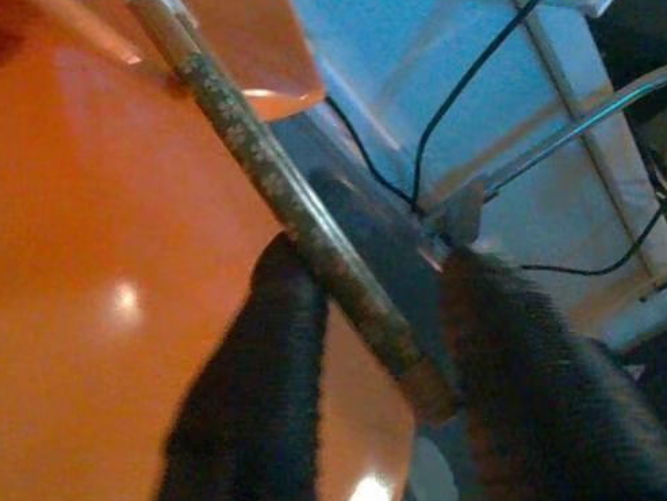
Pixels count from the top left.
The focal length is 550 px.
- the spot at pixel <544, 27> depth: 0.460 m
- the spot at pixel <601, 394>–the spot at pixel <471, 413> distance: 0.018 m
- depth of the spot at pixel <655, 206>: 0.635 m
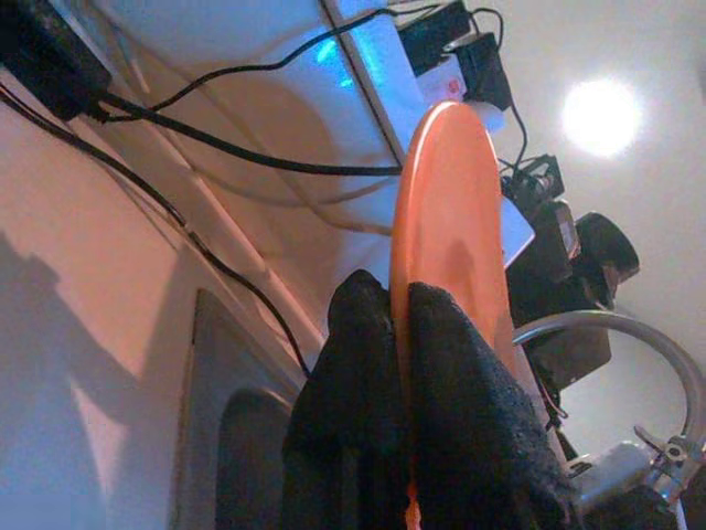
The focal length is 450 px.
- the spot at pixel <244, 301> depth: 0.430 m
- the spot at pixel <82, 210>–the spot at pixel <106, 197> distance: 0.038 m
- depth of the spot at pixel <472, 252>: 0.188 m
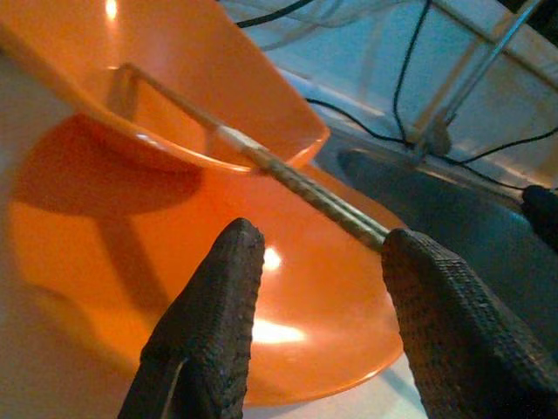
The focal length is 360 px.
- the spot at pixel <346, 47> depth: 0.485 m
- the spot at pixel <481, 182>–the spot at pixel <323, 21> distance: 0.433 m
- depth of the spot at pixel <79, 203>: 0.151 m
